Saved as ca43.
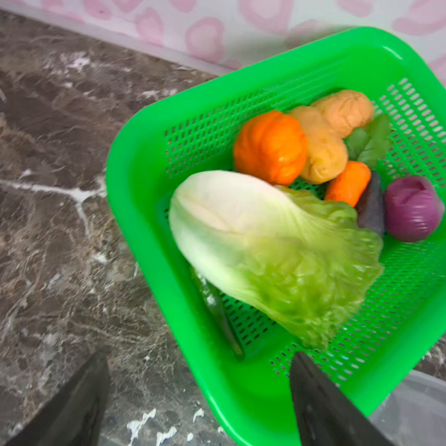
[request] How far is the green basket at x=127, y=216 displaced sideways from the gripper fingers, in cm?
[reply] From here, 4.9 cm to the left.
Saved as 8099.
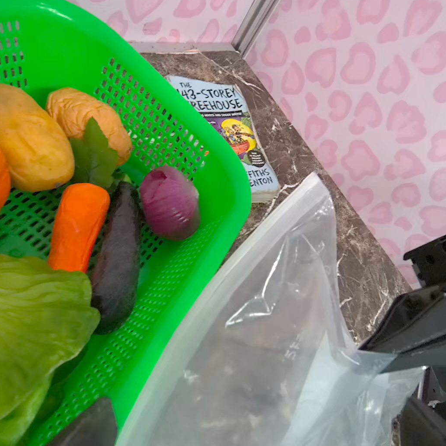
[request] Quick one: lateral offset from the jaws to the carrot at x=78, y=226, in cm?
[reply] Roughly 15.0 cm to the left.
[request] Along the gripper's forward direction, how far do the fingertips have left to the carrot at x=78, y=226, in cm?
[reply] 17.3 cm from the fingertips.
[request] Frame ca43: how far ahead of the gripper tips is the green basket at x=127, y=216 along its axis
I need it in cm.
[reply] 10.4 cm ahead.
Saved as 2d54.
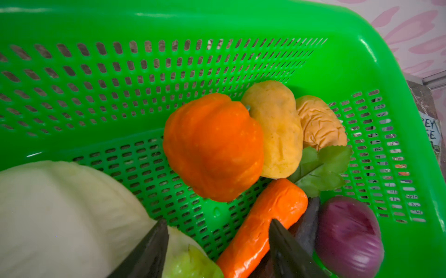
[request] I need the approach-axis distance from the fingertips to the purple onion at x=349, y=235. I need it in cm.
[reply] Still 3.3 cm.
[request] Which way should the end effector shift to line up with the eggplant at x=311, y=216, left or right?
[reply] For the eggplant at x=311, y=216, it's right.
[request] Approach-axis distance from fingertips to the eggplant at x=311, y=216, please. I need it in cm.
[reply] Around 5.2 cm forward.
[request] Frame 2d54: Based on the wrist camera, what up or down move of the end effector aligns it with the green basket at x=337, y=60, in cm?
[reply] Approximately 8.3 cm up.
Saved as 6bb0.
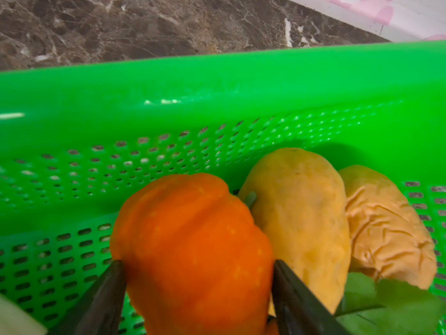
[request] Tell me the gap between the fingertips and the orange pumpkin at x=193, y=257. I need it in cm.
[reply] 2.4 cm, roughly.
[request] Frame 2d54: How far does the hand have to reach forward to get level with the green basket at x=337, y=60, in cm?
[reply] About 12.9 cm, forward only.
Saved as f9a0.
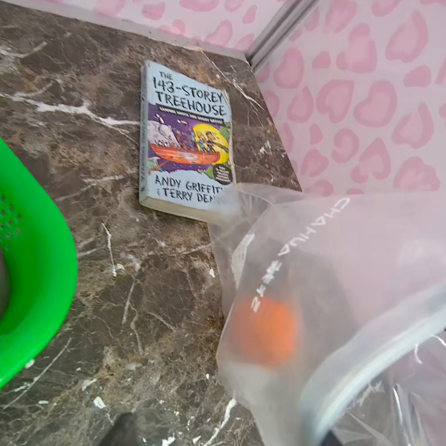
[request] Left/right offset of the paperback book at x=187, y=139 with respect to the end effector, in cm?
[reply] It's 3.4 cm to the left.
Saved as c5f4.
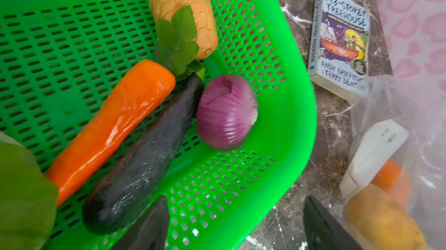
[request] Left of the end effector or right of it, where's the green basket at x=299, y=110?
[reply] Right, as far as I can tell.
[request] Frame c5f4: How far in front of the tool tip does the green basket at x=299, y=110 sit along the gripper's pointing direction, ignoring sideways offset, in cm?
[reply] 9.5 cm from the fingertips.
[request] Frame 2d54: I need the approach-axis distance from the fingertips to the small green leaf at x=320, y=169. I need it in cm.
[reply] 7.2 cm in the pointing direction.
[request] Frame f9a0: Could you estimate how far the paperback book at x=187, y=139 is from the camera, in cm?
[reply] Roughly 40.0 cm.
